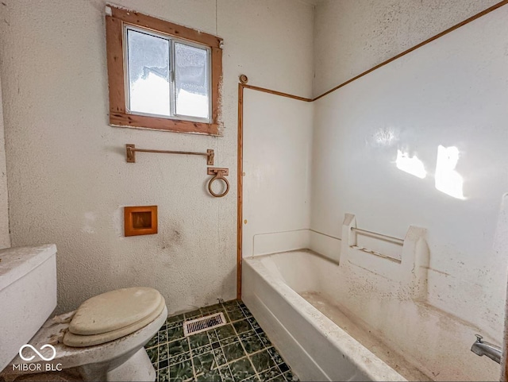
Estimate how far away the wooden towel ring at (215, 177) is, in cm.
167.6
